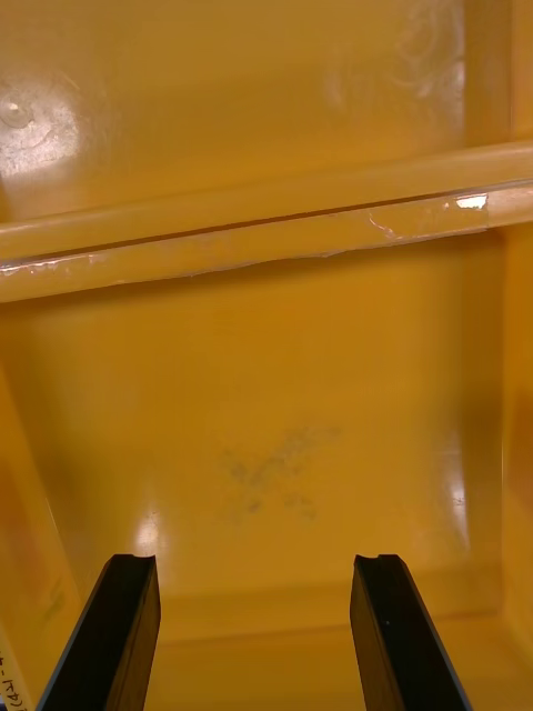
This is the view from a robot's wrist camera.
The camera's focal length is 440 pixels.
(1) Which has the lower depth value, the spot at pixel 238,158 or the spot at pixel 217,260?
Solution: the spot at pixel 217,260
(2) Please report the distance between the lens and the spot at pixel 444,243. In centimeters, please. Round it. Say it as you would aloud.
Solution: twenty-four centimetres
(3) Is the spot at pixel 66,539 or the spot at pixel 385,151 the nearer one?
Solution: the spot at pixel 385,151
(4) Estimate how far from the lens the spot at pixel 420,146 is. In centimeters, please. Round it. Say it as you would aloud.
Solution: twenty-three centimetres
(5) Where along the depth axis is the spot at pixel 181,489, counting from the camera (centimeters)? Round it. Say it as you would aloud.
Solution: twenty-nine centimetres
(6) Find the real distance, not the image one, between the spot at pixel 181,489 and the spot at pixel 420,146. In centimeters, please. Round it. Say it as you would aloud.
Solution: twenty-five centimetres
(7) Let me check the distance from the spot at pixel 217,260 to the spot at pixel 444,243. In centimeters, please. Round it. Say it as you would aloud.
Solution: fourteen centimetres
